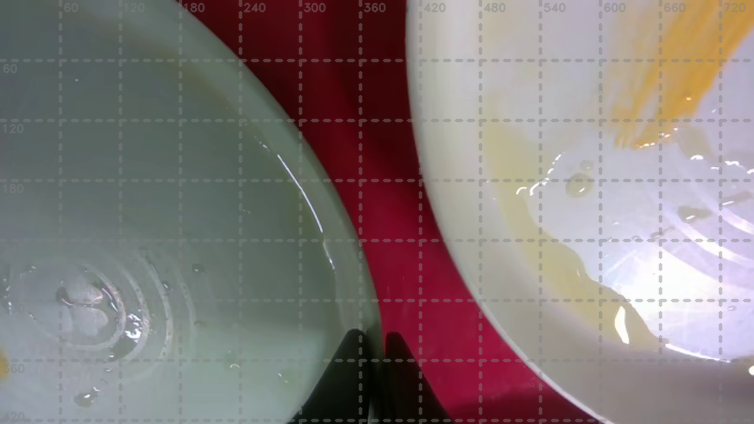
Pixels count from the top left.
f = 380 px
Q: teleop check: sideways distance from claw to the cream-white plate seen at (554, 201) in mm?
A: right: 43 millimeters
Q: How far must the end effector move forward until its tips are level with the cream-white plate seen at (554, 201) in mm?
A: 11 millimeters
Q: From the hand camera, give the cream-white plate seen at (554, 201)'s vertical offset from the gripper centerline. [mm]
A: up: 35 millimeters
